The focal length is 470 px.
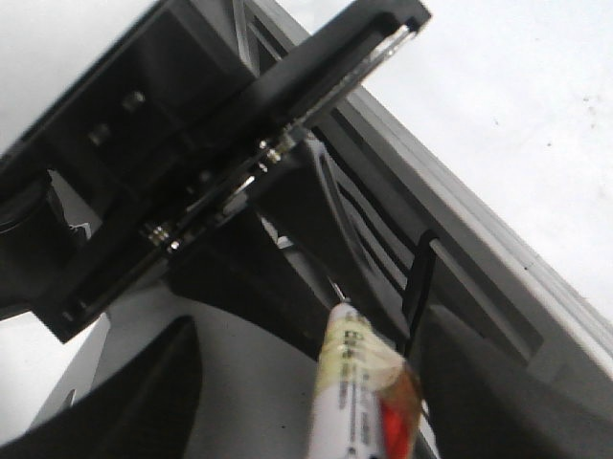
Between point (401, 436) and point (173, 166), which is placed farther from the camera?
point (173, 166)

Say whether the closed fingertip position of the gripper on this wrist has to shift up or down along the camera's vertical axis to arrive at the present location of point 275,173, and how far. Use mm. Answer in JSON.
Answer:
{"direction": "up", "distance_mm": 45}

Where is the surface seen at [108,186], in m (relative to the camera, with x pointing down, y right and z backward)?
(-0.009, -0.056, -0.130)

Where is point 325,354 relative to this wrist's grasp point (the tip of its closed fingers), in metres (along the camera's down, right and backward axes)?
(0.003, 0.003, -0.003)

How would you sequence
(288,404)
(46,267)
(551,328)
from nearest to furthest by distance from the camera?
(551,328) < (46,267) < (288,404)

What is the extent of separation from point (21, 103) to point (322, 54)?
7.8 cm

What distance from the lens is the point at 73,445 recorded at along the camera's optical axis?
64 mm

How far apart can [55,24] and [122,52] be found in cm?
1.8

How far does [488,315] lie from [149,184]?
361mm

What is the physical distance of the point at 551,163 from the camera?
0.291 metres

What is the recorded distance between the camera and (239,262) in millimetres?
142

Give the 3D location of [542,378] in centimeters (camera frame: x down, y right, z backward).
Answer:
(12.1, 17.7, -36.1)

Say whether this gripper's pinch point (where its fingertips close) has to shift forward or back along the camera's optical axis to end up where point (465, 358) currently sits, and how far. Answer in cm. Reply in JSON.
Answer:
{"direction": "back", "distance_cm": 2.8}

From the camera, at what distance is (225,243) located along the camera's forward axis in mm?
141

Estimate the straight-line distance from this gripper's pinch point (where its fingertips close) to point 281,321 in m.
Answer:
0.032

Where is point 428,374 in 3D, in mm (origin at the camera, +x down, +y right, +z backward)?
(36, 27, -108)

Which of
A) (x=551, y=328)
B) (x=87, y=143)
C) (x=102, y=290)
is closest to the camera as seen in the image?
(x=87, y=143)

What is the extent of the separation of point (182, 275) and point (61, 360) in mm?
295

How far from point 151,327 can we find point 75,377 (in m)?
0.918

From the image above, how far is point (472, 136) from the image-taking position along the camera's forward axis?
333 millimetres

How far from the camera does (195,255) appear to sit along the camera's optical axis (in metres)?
0.139

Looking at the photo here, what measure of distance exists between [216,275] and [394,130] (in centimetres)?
27.3

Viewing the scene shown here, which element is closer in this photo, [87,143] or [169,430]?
[169,430]

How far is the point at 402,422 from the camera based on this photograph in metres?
0.103

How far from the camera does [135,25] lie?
109mm

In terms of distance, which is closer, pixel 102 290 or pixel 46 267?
pixel 102 290

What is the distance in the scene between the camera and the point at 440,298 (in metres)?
0.503
